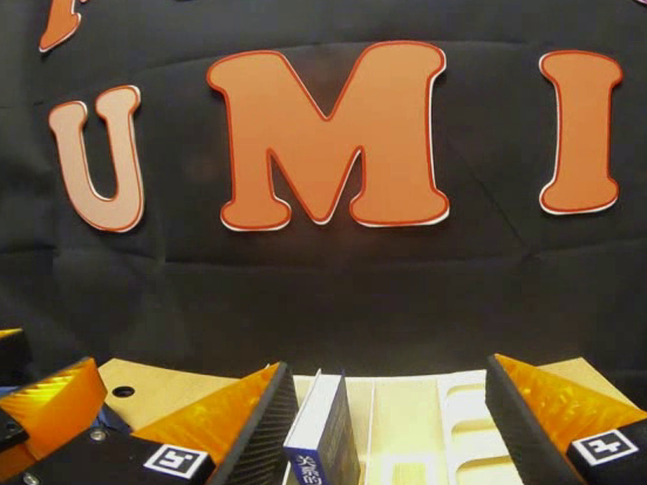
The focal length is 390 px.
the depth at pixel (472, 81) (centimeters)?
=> That's 45.8 centimeters.
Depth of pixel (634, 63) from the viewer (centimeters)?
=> Approximately 38.7 centimeters.
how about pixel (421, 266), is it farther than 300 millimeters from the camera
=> Yes
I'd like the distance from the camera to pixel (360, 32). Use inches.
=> I'd say 18.5 inches.
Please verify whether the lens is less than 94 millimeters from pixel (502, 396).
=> No
